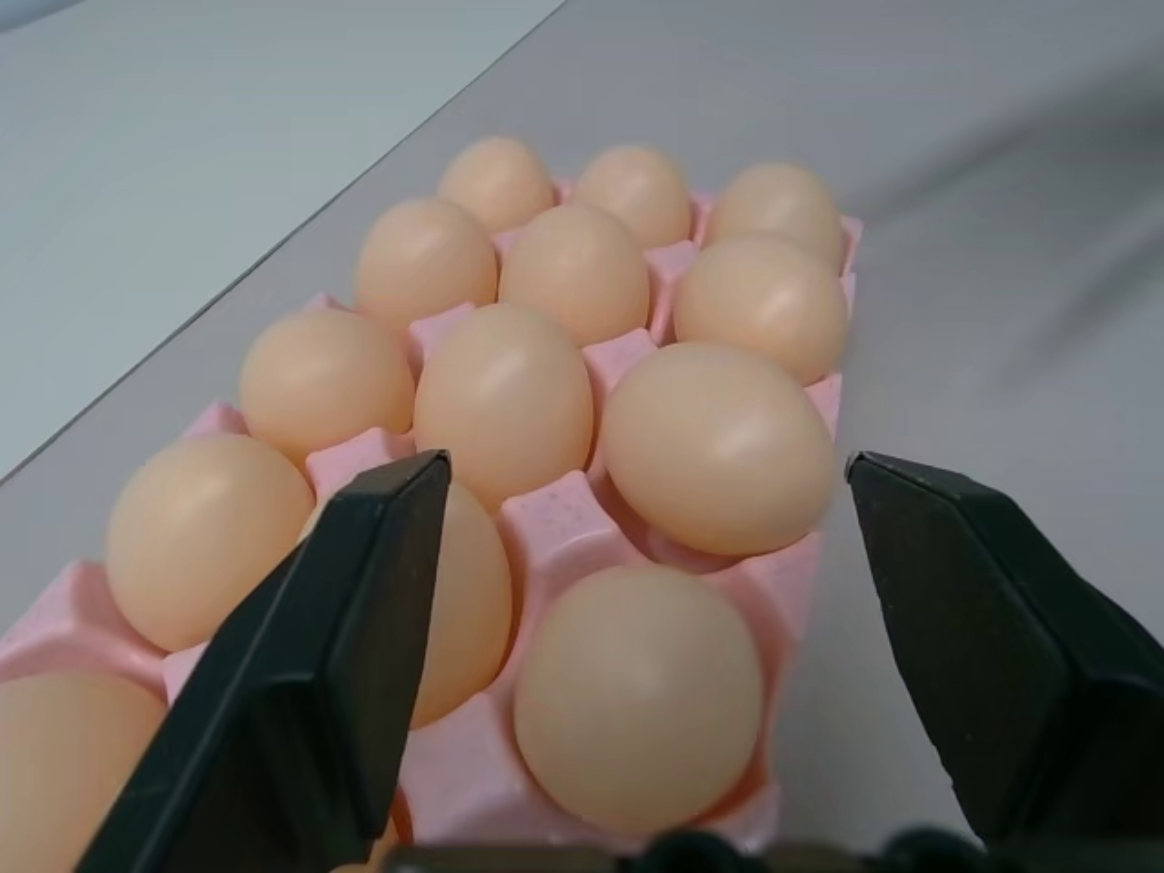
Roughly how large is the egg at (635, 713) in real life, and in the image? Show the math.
Actual size ~ 3.8 cm
Edges: (595, 825), (686, 575)
Size in the image = sqrt((686 - 595)**2 + (825 - 575)**2) = 266 px
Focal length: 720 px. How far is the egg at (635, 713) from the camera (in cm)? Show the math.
Depth = focal length * actual size / size in the image = 720 * 3.8 / 266 = 10.3 cm
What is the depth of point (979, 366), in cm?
20.0
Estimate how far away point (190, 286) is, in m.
0.251
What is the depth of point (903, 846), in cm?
5.3
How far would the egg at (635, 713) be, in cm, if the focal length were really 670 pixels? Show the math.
Depth = focal length * actual size / size in the image = 670 * 3.8 / 266 = 9.6 cm
